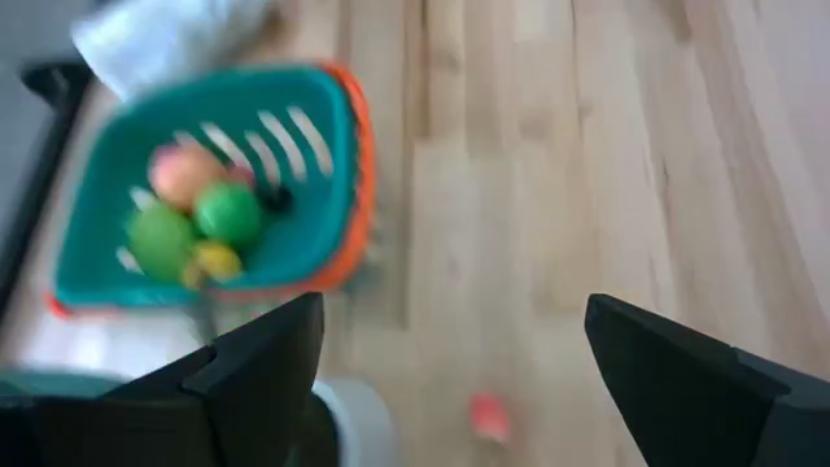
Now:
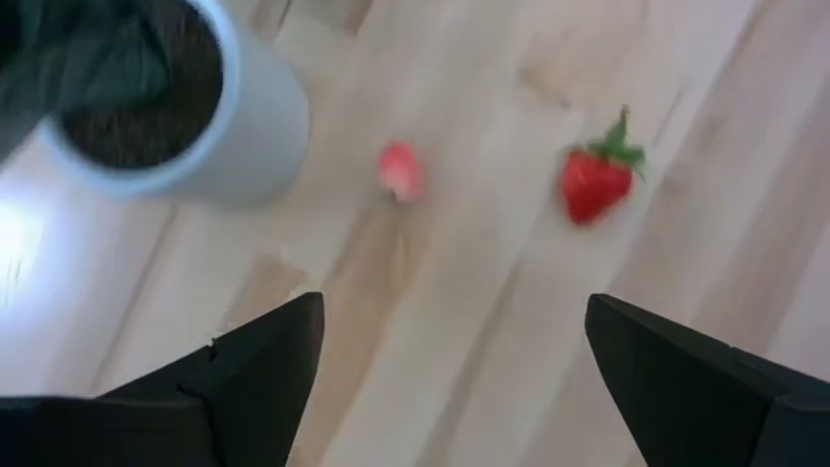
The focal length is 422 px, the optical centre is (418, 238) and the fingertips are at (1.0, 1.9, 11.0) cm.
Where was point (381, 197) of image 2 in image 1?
[486, 445]
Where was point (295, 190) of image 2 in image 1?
[399, 453]
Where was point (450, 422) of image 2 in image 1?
out of view
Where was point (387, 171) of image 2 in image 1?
[481, 423]
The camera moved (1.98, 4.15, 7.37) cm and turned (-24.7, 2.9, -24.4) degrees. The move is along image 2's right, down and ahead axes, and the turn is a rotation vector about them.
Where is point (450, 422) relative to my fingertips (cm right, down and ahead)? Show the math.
Match in image 1: out of view, so can't triangulate
Estimated depth ≈ 22.1 cm
Right of the camera = (x - centre x) × depth / focal length = (450 - 418) × 22.1 / 422 = 1.7 cm
Down from the camera = (y - centre y) × depth / focal length = (422 - 238) × 22.1 / 422 = 9.6 cm
From the fingertips = (right, down, depth) - fingertips = (1.7, 9.6, 22.1) - (1.0, 1.9, 11.0) = (0.7, 7.7, 11.1) cm
Between the fingers? no
